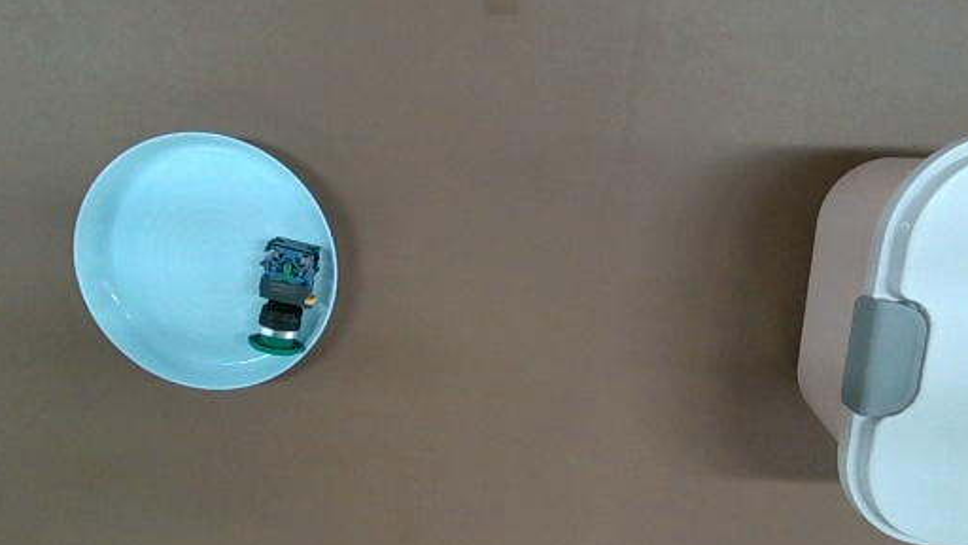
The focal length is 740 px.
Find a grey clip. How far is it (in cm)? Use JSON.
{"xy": [881, 360], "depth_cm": 38.7}
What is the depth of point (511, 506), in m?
0.583
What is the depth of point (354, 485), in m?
0.578
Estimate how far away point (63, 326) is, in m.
0.545
